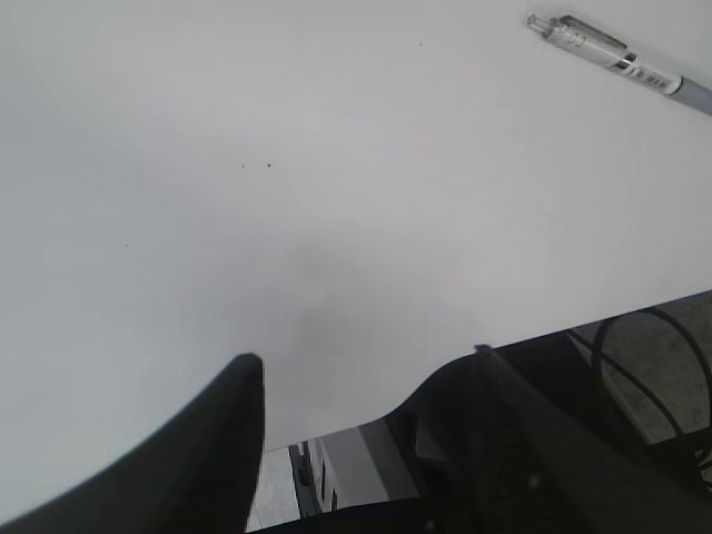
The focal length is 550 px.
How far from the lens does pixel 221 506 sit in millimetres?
90

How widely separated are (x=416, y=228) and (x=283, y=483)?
91.9 centimetres

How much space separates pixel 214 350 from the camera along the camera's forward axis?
293 mm

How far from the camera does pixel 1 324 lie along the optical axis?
270 mm

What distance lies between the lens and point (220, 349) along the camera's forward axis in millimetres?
293

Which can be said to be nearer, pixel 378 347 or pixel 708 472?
pixel 378 347

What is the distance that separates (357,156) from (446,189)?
54mm

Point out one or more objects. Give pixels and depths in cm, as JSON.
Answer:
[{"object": "grey pen", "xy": [623, 61], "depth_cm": 29.9}]

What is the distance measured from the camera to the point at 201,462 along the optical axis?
0.079 metres

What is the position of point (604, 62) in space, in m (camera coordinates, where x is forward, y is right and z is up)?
(0.300, 0.135, 0.101)

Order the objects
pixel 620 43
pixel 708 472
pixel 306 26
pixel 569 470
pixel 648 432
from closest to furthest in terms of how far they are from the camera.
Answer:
pixel 569 470, pixel 306 26, pixel 620 43, pixel 708 472, pixel 648 432

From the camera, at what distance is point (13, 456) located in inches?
11.12

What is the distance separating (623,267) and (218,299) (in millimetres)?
239

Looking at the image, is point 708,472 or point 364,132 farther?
point 708,472

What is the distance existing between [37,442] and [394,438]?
1.569 ft

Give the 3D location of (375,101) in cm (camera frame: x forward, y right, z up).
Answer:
(28.5, 1.0, 7.6)

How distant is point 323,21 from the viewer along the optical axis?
272 mm

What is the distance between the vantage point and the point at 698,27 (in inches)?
12.31
